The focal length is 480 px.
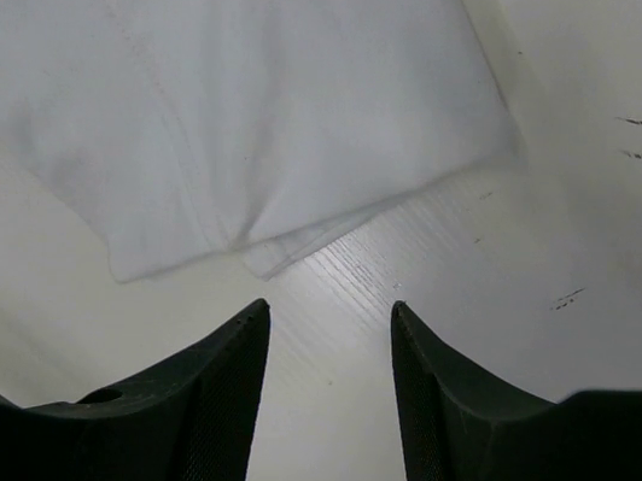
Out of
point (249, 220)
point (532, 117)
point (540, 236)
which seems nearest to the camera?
point (532, 117)

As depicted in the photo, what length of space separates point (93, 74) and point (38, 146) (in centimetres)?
5.1

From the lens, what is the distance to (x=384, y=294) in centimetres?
24.4

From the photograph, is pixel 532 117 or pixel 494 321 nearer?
pixel 532 117

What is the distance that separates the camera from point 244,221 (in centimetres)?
23.6

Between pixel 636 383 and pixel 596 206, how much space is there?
0.375 ft

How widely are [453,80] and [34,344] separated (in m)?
0.29

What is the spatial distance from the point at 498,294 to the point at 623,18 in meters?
0.13

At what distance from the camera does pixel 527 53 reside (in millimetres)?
180

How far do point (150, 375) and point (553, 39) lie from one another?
18.0cm

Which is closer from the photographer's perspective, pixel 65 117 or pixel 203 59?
pixel 203 59

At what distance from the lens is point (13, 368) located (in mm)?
318

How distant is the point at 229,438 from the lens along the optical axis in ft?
0.33

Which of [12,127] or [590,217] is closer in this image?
[590,217]

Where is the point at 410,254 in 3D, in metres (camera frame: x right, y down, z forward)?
(0.044, 0.007, 0.231)

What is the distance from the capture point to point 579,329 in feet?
0.77

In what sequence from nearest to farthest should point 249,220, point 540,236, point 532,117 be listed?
point 532,117
point 540,236
point 249,220

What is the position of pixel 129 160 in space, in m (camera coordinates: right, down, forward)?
(-0.091, -0.038, 0.230)

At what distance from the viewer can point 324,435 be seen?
304 mm

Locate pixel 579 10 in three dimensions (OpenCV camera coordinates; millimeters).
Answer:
(96, -85, 170)

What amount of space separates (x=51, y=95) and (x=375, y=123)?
0.15m

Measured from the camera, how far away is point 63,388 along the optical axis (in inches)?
12.64

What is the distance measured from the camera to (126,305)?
0.28 m
